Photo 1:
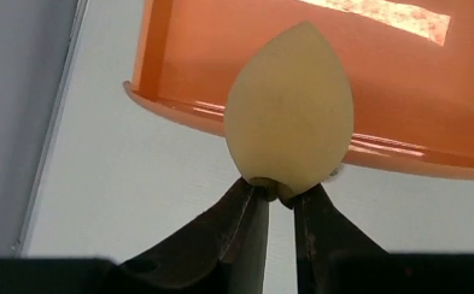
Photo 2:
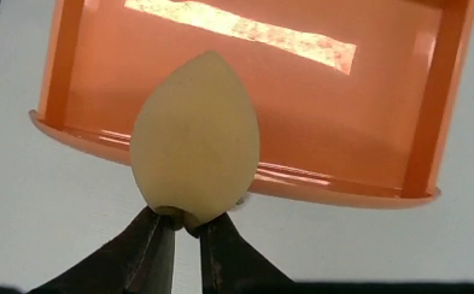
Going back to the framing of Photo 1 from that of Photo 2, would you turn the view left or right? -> left
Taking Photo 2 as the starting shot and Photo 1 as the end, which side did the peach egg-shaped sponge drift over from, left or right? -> left
